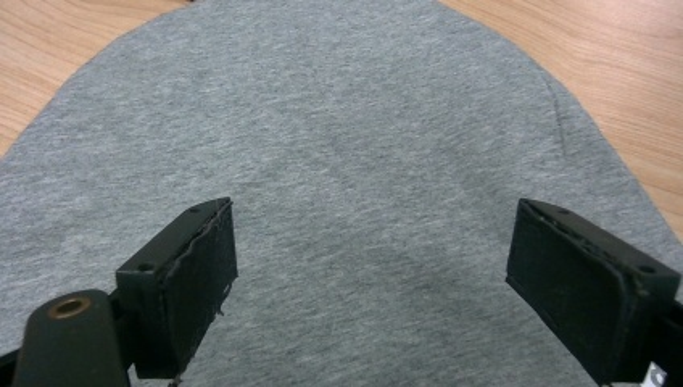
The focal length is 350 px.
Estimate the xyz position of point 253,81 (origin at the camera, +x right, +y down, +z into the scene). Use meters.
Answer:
(-0.038, -0.049, 0.153)

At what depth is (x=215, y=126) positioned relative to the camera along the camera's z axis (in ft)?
0.472

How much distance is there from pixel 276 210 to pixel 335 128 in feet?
0.141

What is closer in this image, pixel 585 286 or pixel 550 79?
pixel 585 286

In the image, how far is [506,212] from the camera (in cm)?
13.4

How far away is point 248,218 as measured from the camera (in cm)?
12.9

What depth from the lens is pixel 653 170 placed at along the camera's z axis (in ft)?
0.492

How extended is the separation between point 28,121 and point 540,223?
193mm

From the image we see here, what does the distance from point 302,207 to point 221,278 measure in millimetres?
51

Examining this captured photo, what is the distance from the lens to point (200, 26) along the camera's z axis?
0.164 m

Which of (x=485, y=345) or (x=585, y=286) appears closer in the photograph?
(x=585, y=286)

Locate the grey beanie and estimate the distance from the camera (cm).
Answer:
(347, 162), 14.1 cm

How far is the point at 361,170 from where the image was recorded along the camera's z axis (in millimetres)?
139

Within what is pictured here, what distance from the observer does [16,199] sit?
0.124 m

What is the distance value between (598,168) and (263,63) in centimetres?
14.8

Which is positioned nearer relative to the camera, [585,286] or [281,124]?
[585,286]

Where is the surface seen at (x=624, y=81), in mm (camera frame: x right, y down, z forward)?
(140, -55, 171)

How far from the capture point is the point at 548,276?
0.079m
